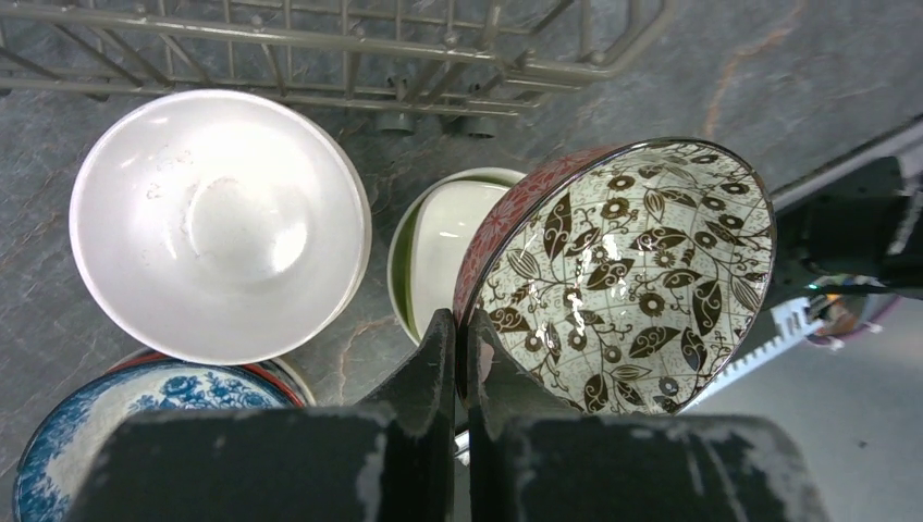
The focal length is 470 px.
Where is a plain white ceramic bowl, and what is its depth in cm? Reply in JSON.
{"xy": [222, 216], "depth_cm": 22.6}
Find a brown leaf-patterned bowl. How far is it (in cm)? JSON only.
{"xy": [616, 265], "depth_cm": 19.5}
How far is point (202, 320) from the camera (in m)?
0.210
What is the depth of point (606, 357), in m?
0.198
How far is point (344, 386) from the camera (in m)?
0.313
